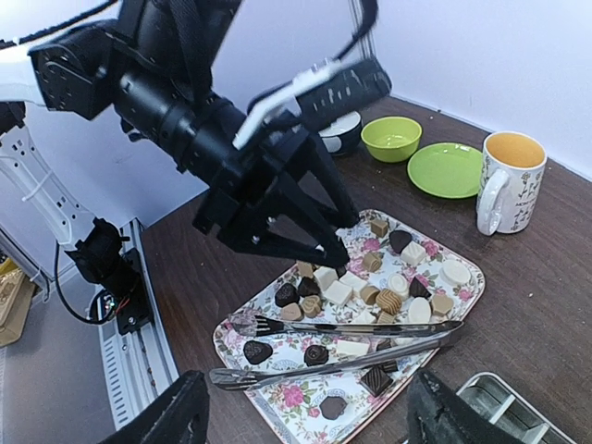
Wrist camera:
[request] Tell me if the floral tray @ <289, 406> is on the right or left side of the gripper as shown in the photo.
[reply] left
[request] Direction to move the tan chocolate @ <368, 293> so it's aligned with the gripper (right/left, image frame)?
[reply] left
[request] Tell me whether the floral tray @ <289, 406> needs to go down or up in the image to reach the tan chocolate @ <368, 293>.
[reply] up
